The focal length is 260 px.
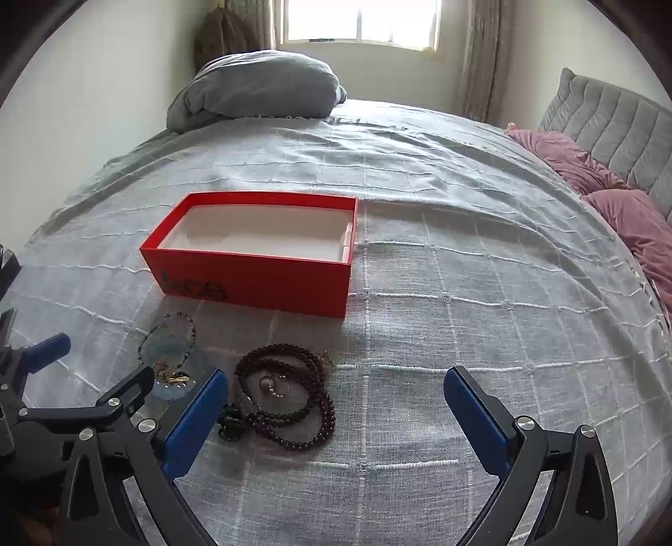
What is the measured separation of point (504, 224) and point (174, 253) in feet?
1.25

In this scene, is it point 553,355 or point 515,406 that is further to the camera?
point 553,355

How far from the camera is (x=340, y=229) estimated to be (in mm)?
214

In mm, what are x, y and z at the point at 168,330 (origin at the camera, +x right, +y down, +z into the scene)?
(-145, 30, 187)

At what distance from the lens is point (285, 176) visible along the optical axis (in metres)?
0.37

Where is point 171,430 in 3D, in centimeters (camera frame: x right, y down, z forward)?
(-5.2, 4.2, 6.1)

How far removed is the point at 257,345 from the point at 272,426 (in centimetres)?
6.2

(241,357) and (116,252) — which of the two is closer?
(241,357)

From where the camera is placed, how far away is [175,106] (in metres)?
0.55

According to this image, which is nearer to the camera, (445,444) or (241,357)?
(445,444)

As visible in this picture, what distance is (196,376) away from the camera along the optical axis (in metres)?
0.16

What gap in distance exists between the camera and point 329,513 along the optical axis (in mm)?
112

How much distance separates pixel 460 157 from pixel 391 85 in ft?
6.25

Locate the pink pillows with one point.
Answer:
(630, 219)

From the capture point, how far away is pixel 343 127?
59.7cm

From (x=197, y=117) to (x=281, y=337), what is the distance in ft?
2.72

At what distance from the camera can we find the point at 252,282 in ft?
0.60

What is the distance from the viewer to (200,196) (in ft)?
0.75
